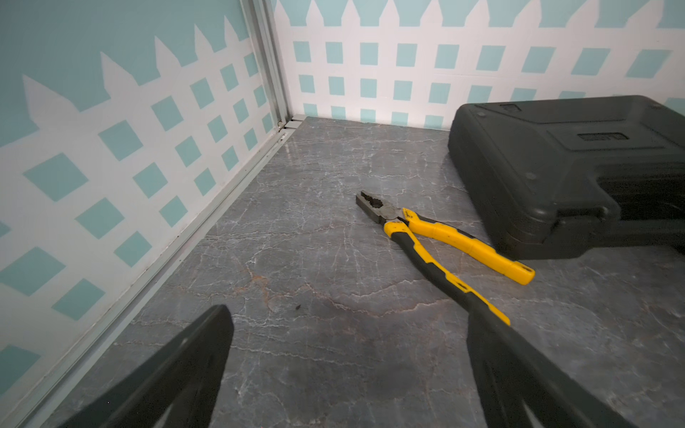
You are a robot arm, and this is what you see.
Operator: Tell me how far into the scene the black case at (556, 167) sits, measured from the camera. Tell me briefly.
Robot: 203 mm from the camera.
Operator: Tell me how far into the scene the spot at pixel (212, 176) sits, measured from the camera. Tell me briefly.
Robot: 381 mm from the camera.
Operator: Tell me how far into the scene the spot at pixel (502, 69) sits, measured from the camera. Tell me briefly.
Robot: 349 mm from the camera.
Operator: Tell me how far into the scene the spot at pixel (481, 165) sits, measured from the camera. Tell me briefly.
Robot: 246 mm from the camera.
Operator: Tell me how far into the scene the spot at pixel (547, 383) sits, measured from the camera. Tell me briefly.
Robot: 61 mm from the camera.
